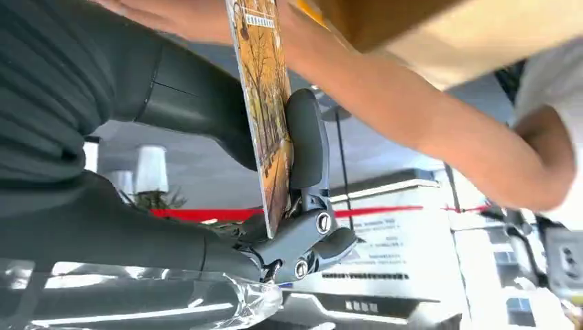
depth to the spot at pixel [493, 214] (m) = 3.10
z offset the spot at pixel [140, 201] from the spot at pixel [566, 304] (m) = 1.49
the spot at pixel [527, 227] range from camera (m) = 1.66
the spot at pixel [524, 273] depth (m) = 1.62
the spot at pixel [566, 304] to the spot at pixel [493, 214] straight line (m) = 1.91
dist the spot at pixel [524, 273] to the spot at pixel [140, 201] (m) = 3.03
